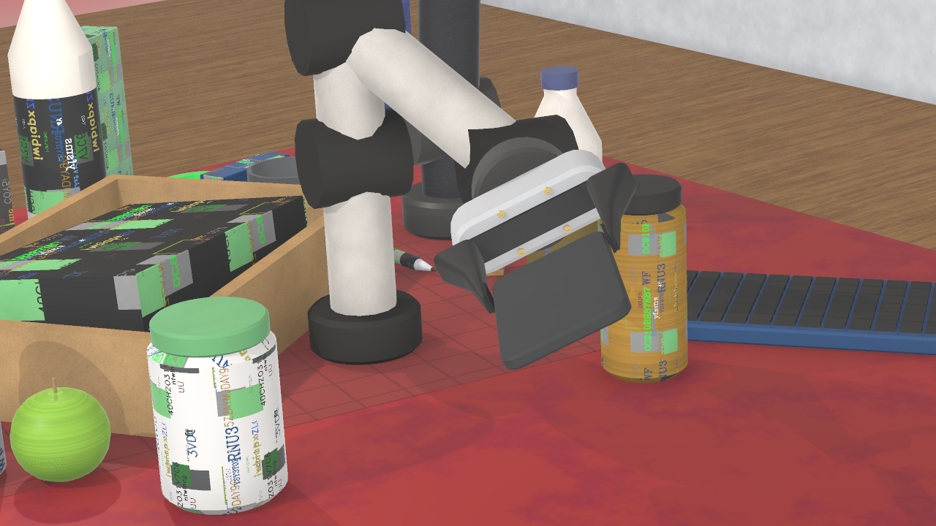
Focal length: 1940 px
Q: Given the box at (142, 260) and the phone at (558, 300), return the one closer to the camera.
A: phone
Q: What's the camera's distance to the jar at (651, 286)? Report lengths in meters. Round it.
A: 1.4
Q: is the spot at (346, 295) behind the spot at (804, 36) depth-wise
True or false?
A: false
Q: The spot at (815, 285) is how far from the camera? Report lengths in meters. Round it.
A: 1.6
